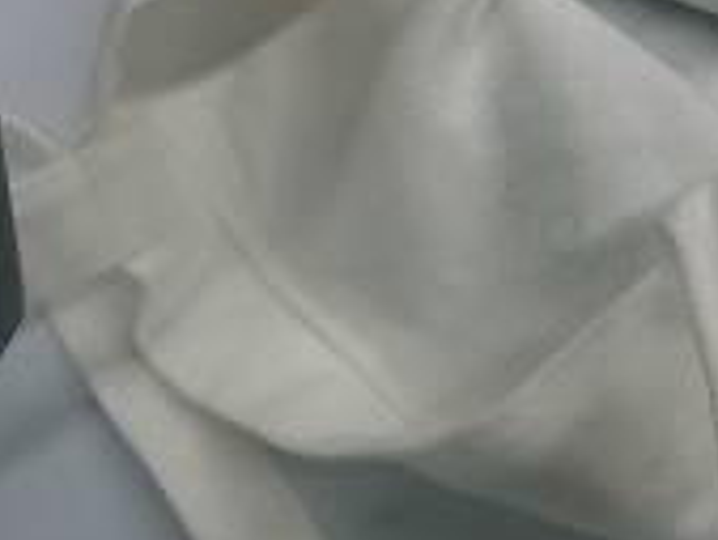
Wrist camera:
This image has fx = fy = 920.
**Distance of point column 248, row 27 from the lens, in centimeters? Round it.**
Its depth is about 20 centimeters.

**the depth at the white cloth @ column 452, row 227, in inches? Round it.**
About 7 inches.

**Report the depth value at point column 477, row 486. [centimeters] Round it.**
I'd say 15 centimeters.

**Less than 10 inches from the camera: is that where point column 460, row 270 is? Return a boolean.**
True

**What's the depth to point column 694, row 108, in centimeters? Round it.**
Its depth is about 17 centimeters.

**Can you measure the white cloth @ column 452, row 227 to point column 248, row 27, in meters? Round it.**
About 0.07 meters.

